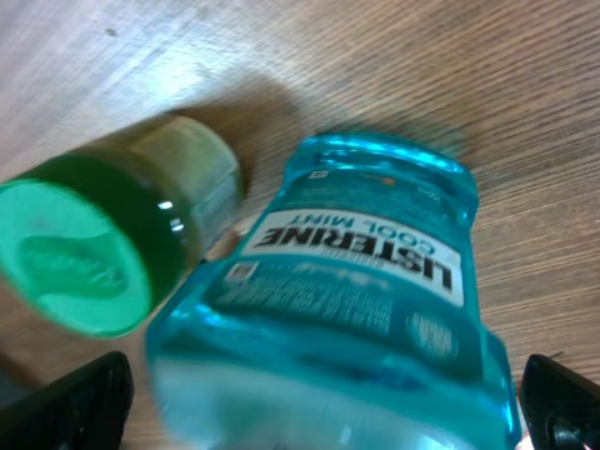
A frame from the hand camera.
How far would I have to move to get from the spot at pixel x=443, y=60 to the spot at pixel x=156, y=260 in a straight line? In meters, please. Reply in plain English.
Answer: Straight-line distance, the spot at pixel x=443, y=60 to the spot at pixel x=156, y=260: 0.130 meters.
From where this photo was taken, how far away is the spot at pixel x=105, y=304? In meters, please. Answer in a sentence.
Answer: The camera sees the spot at pixel x=105, y=304 at a depth of 0.150 meters.
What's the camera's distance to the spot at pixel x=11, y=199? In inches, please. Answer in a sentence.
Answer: Looking through the camera, the spot at pixel x=11, y=199 is about 5.3 inches away.
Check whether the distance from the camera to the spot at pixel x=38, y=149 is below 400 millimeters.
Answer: Yes.
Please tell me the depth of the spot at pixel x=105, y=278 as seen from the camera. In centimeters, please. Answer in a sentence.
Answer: Relative to the camera, the spot at pixel x=105, y=278 sits at a depth of 14.3 centimeters.
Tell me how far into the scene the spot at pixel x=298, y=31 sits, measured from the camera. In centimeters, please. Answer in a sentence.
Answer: Measured from the camera, the spot at pixel x=298, y=31 is 16.6 centimeters away.
